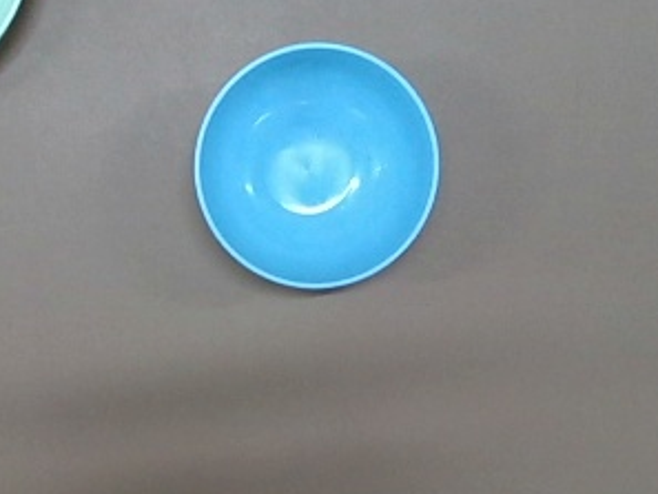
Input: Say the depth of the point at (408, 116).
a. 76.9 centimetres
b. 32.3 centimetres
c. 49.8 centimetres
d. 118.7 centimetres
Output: c.
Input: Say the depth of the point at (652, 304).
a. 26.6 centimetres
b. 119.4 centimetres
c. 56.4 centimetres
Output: c.
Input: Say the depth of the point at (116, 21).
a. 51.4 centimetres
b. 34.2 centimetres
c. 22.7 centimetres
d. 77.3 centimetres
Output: a.
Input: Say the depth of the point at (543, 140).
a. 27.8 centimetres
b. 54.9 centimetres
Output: b.
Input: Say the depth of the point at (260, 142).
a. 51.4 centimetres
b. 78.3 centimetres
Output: a.
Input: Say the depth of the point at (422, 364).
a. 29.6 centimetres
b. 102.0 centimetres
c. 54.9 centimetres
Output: c.
